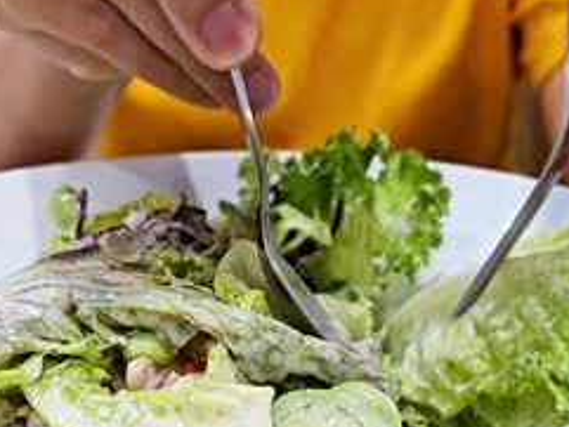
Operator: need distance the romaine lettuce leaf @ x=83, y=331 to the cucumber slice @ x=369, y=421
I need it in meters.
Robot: About 0.088 meters
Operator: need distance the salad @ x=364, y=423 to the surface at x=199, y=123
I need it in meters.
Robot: About 0.399 meters
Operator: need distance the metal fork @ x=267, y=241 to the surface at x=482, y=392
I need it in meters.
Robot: About 0.093 meters
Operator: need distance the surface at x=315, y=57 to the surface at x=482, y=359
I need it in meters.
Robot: About 0.373 meters
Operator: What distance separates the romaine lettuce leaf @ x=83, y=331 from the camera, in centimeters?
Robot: About 57.4 centimeters
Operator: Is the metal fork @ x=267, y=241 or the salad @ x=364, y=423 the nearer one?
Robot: The salad
